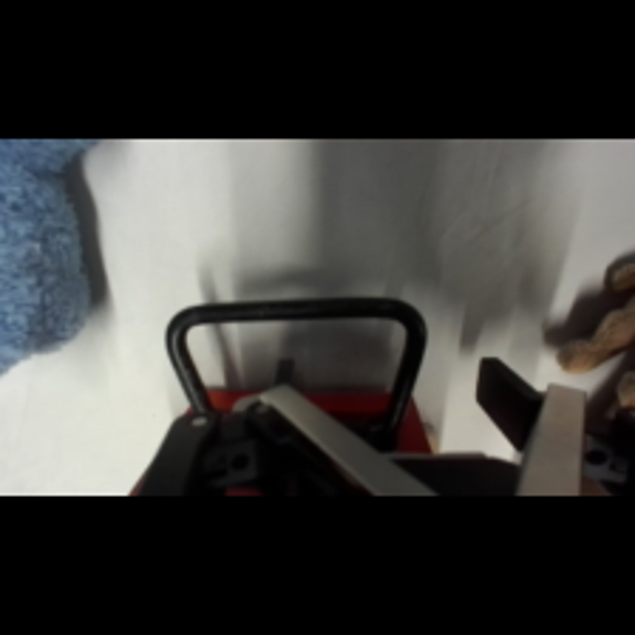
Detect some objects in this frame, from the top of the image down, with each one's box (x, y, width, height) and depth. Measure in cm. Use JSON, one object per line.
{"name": "blue fluffy towel", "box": [0, 139, 96, 235], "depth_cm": 13.4}
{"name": "brown wooden toy", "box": [558, 264, 77, 144], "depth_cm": 15.2}

